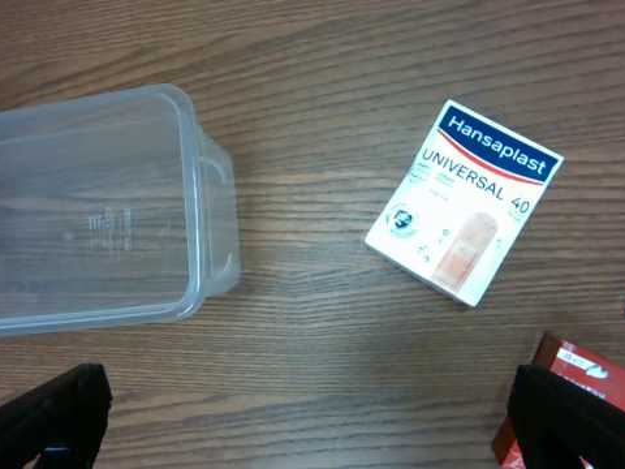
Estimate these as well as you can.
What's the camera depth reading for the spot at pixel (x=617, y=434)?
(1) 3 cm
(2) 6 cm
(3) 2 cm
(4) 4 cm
2
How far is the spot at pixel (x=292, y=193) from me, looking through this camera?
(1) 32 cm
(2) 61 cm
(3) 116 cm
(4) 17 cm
1
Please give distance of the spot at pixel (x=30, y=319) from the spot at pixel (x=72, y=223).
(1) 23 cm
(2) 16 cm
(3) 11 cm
3
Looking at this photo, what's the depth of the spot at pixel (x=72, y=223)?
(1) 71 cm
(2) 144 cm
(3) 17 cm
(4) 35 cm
4
